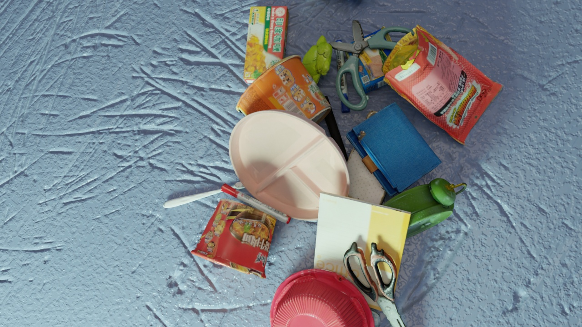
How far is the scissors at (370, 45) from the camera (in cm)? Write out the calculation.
Opposite edges: (403, 27), (350, 109)
True span parallel to the image plane ≈ 17.4 cm
Span in pixels = √((403 − 350)² + (109 − 27)²) = 98 px
Focal length ≈ 420 px
Distance from the camera = focal length × true span ÷ span in pixels = 420 × 17.4 ÷ 98 = 74.6 cm
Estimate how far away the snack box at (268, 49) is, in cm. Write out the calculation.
Opposite edges: (259, 6), (251, 83)
True span parallel to the image plane ≈ 15.7 cm
Span in pixels = √((259 − 251)² + (83 − 6)²) = 77 px
Distance from the camera = focal length × true span ÷ span in pixels = 420 × 15.7 ÷ 77 = 85.6 cm
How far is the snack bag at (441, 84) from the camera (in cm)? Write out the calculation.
Opposite edges: (393, 49), (481, 115)
True span parallel to the image plane ≈ 18.8 cm
Span in pixels = √((481 − 393)² + (115 − 49)²) = 110 px
Distance from the camera = focal length × true span ÷ span in pixels = 420 × 18.8 ÷ 110 = 71.8 cm
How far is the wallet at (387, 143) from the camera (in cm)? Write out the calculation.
Opposite edges: (369, 116), (416, 181)
True span parallel to the image plane ≈ 13.4 cm
Span in pixels = √((416 − 369)² + (181 − 116)²) = 80 px
Distance from the camera = focal length × true span ÷ span in pixels = 420 × 13.4 ÷ 80 = 70.3 cm
